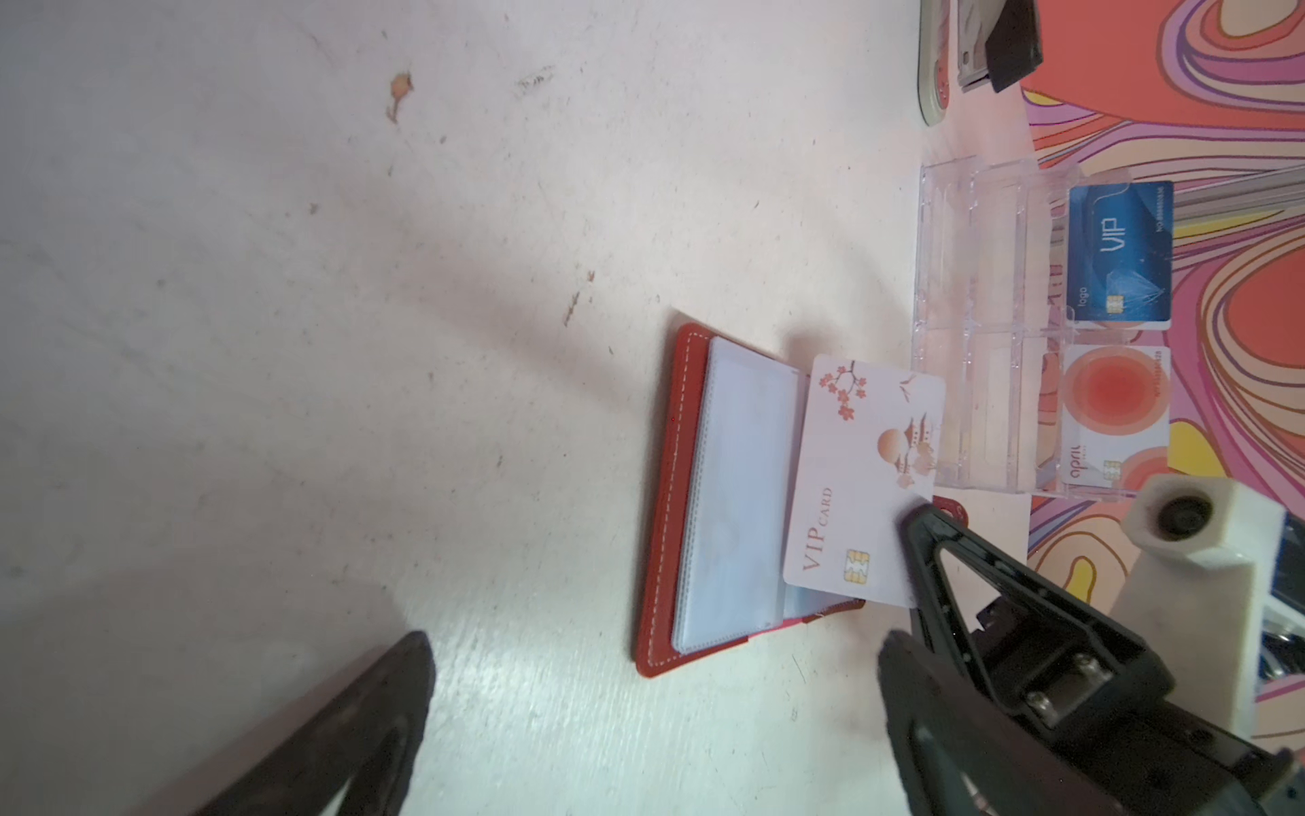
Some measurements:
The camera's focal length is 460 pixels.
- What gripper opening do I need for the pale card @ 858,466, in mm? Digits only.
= 54
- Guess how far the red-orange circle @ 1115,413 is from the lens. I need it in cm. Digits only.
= 28.9
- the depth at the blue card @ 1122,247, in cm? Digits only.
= 28.9
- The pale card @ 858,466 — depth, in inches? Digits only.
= 7.1
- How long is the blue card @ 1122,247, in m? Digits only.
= 0.083
